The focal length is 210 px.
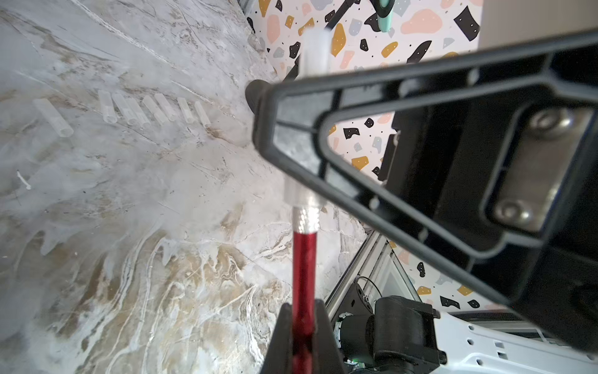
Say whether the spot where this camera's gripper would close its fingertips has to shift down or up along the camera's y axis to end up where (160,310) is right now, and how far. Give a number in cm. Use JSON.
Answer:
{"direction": "down", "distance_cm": 6.4}

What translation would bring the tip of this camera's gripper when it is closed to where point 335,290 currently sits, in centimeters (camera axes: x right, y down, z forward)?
(7.5, 12.2, 30.6)

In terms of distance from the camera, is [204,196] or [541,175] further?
[204,196]

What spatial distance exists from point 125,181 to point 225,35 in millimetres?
400

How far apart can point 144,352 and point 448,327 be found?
348mm

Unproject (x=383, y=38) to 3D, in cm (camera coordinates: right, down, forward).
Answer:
(20.1, -33.2, 47.9)

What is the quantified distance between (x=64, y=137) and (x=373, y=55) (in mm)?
570

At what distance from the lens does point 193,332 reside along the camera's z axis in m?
0.232

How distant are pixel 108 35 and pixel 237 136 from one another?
8.32 inches

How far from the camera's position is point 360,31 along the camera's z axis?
0.497 metres

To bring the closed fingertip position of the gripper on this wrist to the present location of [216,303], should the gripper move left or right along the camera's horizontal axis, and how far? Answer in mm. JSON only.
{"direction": "left", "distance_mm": 97}

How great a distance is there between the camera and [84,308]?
18.6 centimetres

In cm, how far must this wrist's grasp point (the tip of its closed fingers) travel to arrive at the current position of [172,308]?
19.9

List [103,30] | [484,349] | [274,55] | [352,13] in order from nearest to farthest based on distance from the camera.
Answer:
[484,349] → [103,30] → [352,13] → [274,55]

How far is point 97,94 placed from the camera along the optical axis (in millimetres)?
258

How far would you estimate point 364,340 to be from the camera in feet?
1.029

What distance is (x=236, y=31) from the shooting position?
20.03 inches

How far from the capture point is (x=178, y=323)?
0.227m

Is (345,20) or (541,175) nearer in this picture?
(541,175)

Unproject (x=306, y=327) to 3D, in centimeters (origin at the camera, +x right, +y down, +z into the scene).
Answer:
(0.4, 4.3, 7.3)

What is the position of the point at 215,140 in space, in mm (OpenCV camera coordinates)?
(-132, -83, 348)

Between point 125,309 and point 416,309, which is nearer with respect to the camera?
point 125,309

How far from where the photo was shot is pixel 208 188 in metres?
0.308

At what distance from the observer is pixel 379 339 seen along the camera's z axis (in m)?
0.277

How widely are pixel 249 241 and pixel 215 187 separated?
91mm

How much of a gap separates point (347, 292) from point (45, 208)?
0.435 m

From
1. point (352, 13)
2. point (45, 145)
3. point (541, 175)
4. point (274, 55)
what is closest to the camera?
point (541, 175)
